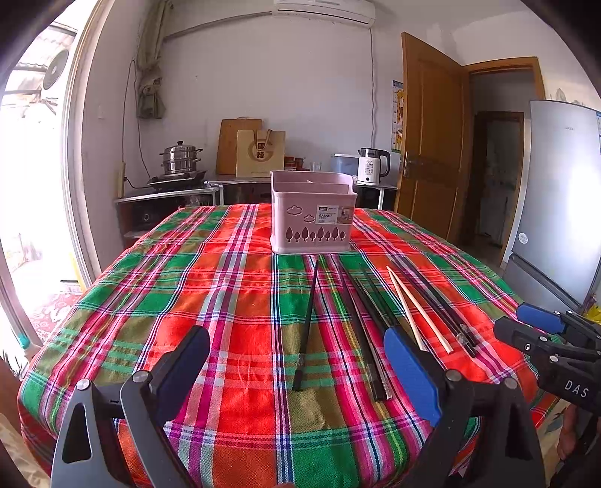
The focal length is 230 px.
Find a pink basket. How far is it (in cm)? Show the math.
Position in the image: (311, 204)
Edges: (272, 212), (353, 213)
Size in pixels = sqrt((353 - 272)^2 + (213 - 212)^2) = 81 px
Physical size ≈ 14.3 cm
Depth = focal length * physical size / size in pixels = 230 * 14.3 / 81 = 40.6 cm
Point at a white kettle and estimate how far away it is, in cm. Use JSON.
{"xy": [370, 163], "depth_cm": 127.5}
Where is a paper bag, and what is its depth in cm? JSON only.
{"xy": [259, 149], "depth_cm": 132.8}
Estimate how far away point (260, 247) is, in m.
0.42
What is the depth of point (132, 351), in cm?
17.9
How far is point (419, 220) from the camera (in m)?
1.53
